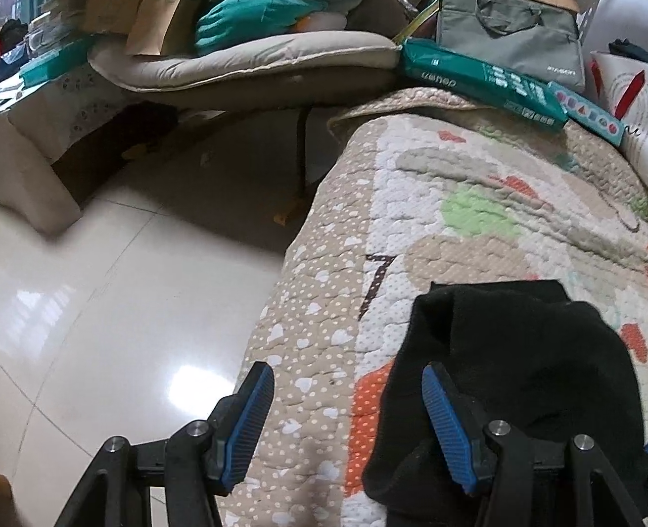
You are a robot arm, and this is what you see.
Q1. The spot at 231,63 — depth (centimeters)? A rough figure will do. Number only.
A1. 41

Q2. what is distance of the black pants at 522,375 to the camera
[centimeters] A rough figure will do. Number only.
A2. 12

Q3. How far into the scene is the quilted heart-pattern bedspread at 448,212, counting from the camera (centimeters)? A rough figure will do. Number only.
A3. 28

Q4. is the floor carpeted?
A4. No, it's shiny tile

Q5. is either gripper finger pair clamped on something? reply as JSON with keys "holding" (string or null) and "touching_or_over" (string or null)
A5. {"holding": null, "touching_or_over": "black cloth"}

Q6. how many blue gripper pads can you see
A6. Two

